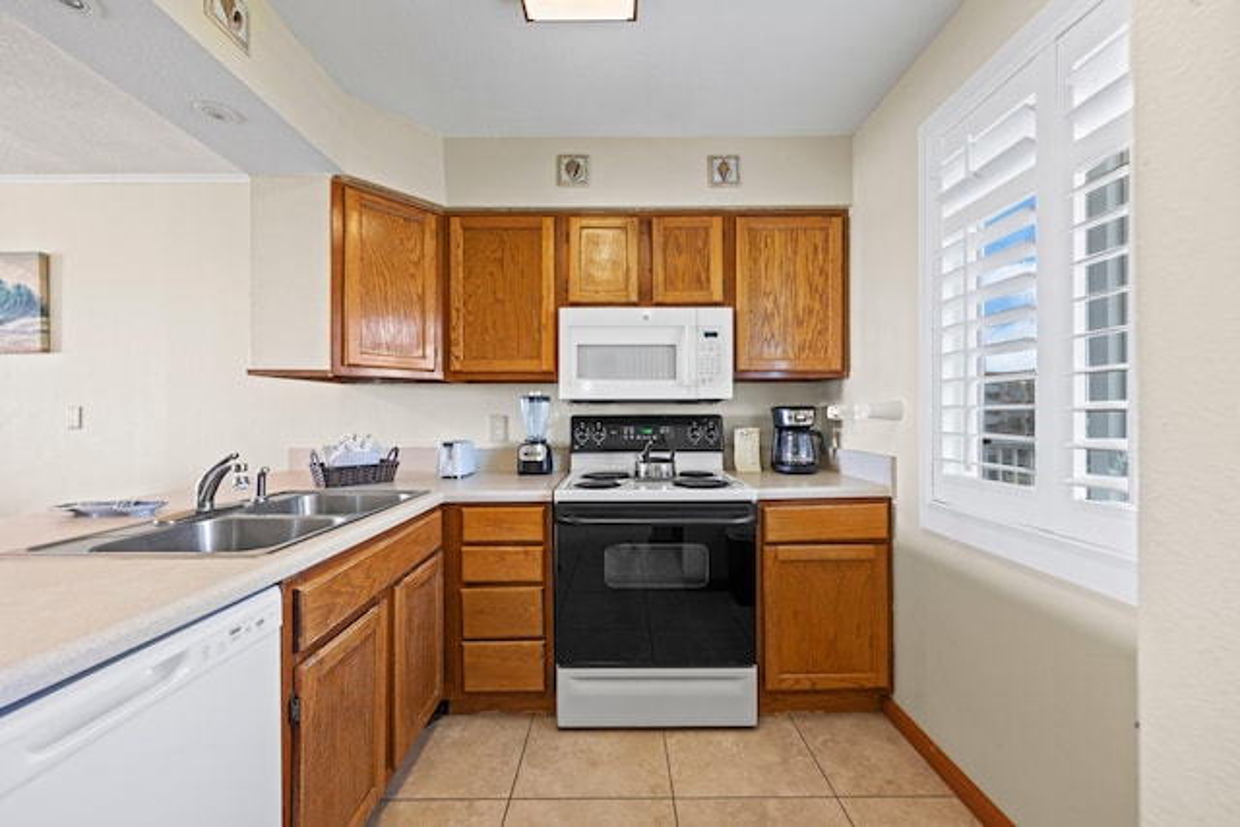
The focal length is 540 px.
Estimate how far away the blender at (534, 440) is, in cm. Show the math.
Opposite edges: (535, 392), (534, 475)
Physical size ≈ 39.6 cm
Apparent size = √((535 - 534)² + (475 - 392)²) = 83 px
Depth = focal length × physical size / apparent size = 540 × 39.6 / 83 = 257.6 cm
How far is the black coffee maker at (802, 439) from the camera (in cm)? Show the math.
Opposite edges: (798, 405), (798, 474)
Physical size ≈ 32.1 cm
Apparent size = 474 - 405 = 69 px
Depth = focal length × physical size / apparent size = 540 × 32.1 / 69 = 251.2 cm
